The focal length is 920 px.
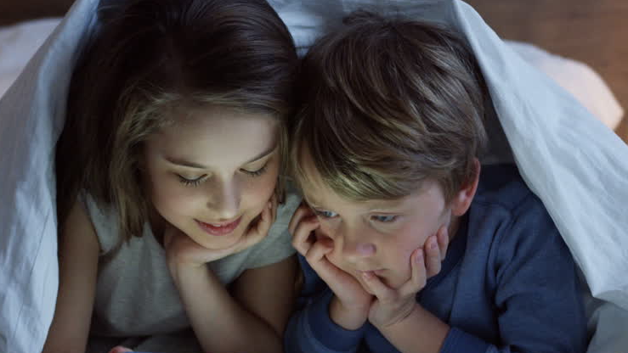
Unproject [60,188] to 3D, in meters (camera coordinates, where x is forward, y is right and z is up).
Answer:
(0.96, -0.26, -0.01)

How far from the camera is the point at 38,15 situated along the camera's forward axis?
2094 millimetres

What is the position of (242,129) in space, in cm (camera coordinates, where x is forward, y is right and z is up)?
(84, -7, 4)

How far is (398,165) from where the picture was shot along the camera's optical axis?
812 mm

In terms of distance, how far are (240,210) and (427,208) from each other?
6.9 inches

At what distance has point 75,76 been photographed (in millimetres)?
935

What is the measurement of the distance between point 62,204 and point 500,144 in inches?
18.7

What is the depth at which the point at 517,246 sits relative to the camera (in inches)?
35.7

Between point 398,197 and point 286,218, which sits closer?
point 398,197

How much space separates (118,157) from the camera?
2.92 ft

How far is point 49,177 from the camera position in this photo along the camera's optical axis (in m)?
0.87

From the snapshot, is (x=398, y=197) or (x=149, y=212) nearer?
(x=398, y=197)

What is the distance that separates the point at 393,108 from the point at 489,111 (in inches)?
8.1

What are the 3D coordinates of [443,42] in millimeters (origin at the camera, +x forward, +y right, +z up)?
(876, 122, 127)

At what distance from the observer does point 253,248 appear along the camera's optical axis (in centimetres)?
101

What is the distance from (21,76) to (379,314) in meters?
0.43

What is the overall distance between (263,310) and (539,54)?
1029 millimetres

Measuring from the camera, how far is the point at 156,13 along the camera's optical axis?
88 centimetres

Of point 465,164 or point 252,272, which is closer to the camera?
point 465,164

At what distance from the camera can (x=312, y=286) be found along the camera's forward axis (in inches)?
40.2

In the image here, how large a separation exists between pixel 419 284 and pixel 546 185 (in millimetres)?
149
